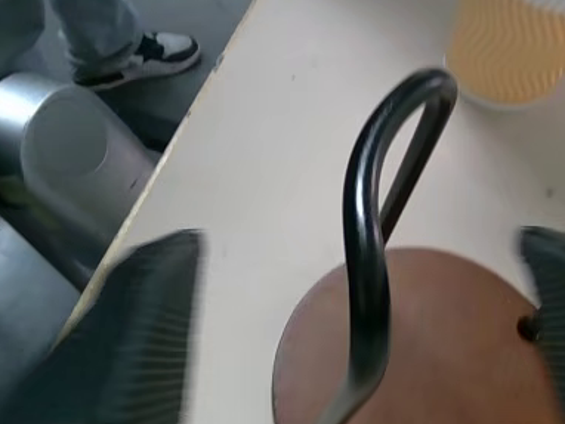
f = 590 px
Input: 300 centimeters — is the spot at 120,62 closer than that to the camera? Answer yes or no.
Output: Yes.
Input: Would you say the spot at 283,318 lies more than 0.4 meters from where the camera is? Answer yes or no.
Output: No.
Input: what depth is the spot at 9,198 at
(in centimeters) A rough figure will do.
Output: 39 centimeters.
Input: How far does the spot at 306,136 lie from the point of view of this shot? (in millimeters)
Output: 263 millimeters.
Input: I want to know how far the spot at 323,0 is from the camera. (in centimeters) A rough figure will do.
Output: 31 centimeters.
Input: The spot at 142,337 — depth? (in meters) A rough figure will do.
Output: 0.07 meters.
